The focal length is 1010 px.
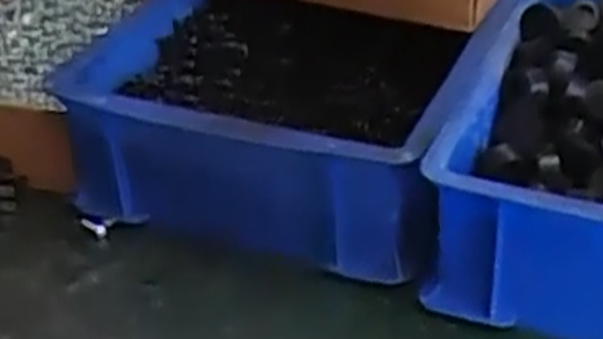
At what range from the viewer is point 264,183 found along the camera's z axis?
48.6 centimetres

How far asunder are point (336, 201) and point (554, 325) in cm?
11.9

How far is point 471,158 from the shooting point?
487 millimetres

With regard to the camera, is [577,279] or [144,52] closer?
[577,279]

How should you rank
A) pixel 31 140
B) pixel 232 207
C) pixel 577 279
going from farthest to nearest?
1. pixel 31 140
2. pixel 232 207
3. pixel 577 279

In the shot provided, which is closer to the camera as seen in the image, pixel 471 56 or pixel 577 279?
pixel 577 279

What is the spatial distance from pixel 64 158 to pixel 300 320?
0.186 meters

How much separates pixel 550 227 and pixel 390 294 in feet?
0.312

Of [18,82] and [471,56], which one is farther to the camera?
[18,82]

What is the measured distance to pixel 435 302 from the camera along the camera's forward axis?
0.483 metres

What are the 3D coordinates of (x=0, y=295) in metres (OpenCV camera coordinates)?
(-0.148, 0.062, 0.508)

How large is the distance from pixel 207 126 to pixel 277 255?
0.268 feet

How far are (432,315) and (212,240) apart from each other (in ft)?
0.414

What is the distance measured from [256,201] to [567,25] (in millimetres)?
202

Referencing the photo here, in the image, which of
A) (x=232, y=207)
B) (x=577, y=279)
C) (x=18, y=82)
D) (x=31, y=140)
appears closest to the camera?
(x=577, y=279)

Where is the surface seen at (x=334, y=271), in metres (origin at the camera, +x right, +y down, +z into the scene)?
(0.017, 0.051, 0.504)

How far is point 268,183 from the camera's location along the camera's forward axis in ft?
1.595

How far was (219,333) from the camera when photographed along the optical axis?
480 mm

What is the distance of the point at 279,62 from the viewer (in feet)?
2.063

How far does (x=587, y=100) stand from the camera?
0.531 m

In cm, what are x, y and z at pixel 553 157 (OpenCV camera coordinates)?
(12.9, -0.6, 51.1)

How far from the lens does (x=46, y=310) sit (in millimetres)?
504

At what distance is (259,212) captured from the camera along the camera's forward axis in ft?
1.665
